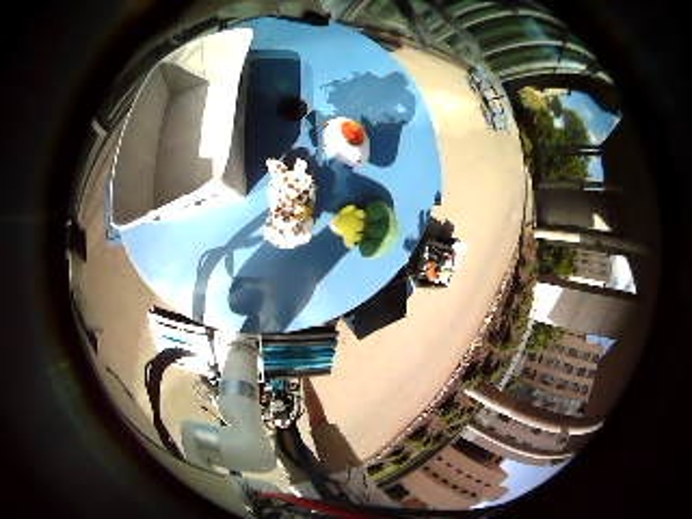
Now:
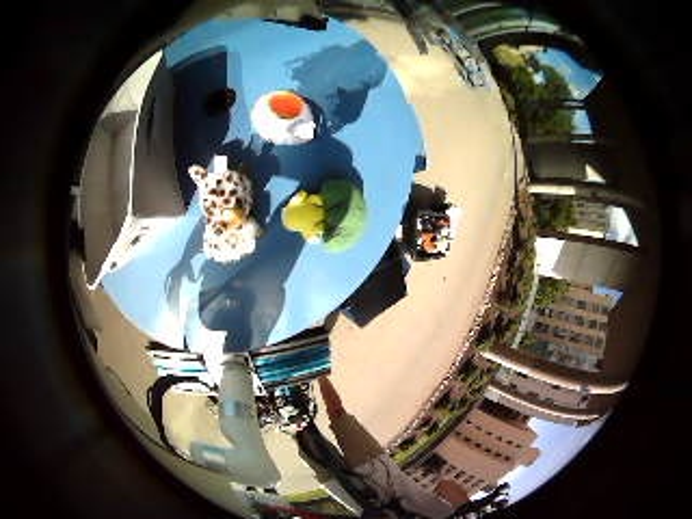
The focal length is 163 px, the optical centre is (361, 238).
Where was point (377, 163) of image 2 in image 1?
[407, 193]
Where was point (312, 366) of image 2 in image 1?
[316, 362]
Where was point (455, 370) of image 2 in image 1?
[436, 404]
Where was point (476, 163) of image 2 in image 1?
[487, 202]
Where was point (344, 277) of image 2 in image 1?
[366, 283]
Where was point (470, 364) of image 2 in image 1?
[452, 400]
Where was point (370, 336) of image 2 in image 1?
[365, 350]
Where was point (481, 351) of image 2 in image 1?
[465, 389]
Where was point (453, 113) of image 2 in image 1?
[471, 152]
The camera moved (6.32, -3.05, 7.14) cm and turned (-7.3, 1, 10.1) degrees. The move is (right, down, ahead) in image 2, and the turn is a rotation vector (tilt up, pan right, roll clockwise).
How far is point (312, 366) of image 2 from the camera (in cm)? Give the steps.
In image 1: (316, 362)
Lens distortion: too large to triangulate
Estimated depth ≈ 40.8 cm
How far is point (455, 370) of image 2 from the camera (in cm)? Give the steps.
In image 1: (436, 404)
Lens distortion: too large to triangulate
Estimated depth ≈ 300.2 cm
